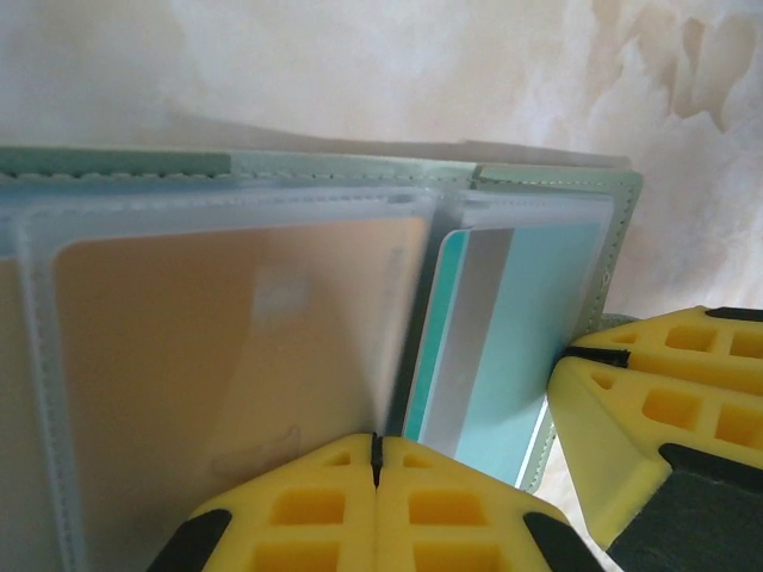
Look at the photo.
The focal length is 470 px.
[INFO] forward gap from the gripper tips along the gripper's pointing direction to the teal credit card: 23 millimeters
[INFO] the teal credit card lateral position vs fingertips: Right by 29 millimeters
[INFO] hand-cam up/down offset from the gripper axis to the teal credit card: Up by 27 millimeters
